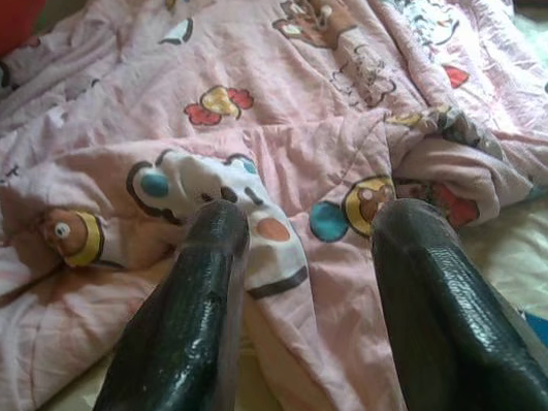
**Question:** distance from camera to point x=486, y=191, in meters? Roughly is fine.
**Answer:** Close to 0.41 m.

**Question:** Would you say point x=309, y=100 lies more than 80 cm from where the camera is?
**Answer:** nope

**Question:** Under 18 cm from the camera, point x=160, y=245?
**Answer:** nope

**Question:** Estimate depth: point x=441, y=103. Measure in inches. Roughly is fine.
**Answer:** It's 22 in away.

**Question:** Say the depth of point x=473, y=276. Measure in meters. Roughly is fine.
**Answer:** Depth: 0.06 m.

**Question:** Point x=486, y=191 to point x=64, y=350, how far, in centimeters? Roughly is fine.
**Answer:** Somewhere around 41 cm.

